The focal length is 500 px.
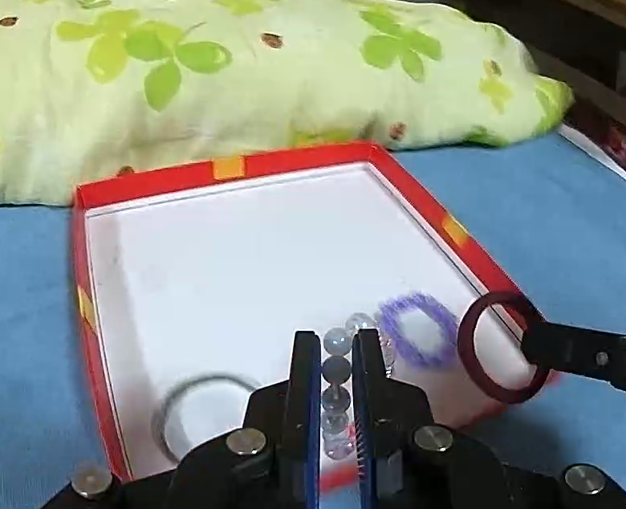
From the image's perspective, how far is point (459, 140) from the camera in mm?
515

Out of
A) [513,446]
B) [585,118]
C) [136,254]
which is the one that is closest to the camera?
[513,446]

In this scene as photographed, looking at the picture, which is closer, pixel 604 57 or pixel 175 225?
pixel 175 225

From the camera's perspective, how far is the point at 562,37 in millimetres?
912

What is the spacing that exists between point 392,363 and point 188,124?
25.2 centimetres

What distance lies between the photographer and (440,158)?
19.96 inches

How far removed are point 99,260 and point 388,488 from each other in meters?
0.310

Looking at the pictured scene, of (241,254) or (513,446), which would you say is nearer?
(513,446)

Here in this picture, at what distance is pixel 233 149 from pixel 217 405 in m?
0.236

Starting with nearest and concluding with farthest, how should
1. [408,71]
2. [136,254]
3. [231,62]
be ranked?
[136,254]
[231,62]
[408,71]

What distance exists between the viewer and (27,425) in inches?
9.09

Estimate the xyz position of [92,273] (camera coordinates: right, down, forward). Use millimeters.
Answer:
(-153, 15, 319)

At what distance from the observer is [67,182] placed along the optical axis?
36.0 cm

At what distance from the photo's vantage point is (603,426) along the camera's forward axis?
26.9 cm

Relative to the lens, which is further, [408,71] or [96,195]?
[408,71]

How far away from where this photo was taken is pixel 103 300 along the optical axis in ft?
0.999

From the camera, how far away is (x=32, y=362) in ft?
0.861

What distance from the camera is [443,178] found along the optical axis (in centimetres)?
47.6

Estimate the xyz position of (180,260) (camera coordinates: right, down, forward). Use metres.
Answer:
(-0.094, 0.005, 0.340)

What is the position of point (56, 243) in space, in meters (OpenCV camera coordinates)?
(-0.196, -0.005, 0.341)

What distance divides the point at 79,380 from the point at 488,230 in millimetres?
347

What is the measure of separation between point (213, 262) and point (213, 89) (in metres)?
0.146

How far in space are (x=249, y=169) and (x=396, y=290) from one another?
0.163 metres
